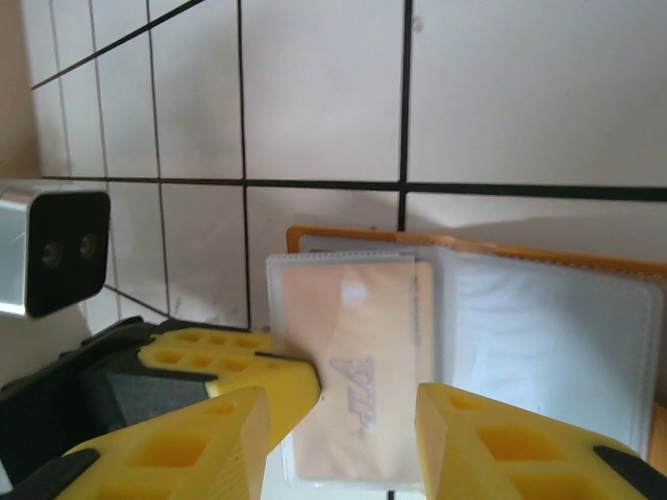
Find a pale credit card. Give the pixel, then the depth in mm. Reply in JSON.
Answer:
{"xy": [356, 365], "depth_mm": 147}

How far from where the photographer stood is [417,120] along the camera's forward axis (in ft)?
0.48

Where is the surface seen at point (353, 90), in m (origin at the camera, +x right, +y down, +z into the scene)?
(0.008, -0.066, 0.164)

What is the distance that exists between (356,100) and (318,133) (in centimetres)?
2.4

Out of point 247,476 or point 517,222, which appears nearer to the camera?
point 247,476

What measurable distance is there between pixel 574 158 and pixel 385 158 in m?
0.07

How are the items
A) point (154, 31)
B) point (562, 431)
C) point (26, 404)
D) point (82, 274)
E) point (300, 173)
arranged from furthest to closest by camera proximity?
point (154, 31), point (300, 173), point (82, 274), point (26, 404), point (562, 431)

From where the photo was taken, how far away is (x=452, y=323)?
0.14 meters

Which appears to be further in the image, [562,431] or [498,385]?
[498,385]

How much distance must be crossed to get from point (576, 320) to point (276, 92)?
0.515 feet

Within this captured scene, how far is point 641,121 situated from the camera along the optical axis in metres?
0.10

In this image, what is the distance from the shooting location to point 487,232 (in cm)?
13.5

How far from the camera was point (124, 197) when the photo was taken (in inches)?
13.07

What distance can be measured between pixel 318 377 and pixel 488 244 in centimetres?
7.7

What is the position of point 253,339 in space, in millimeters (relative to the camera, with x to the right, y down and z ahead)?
(-32, 35, 168)

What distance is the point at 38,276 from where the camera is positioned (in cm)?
13.1

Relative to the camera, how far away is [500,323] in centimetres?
12.5

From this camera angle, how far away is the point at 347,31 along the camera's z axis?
0.531 ft
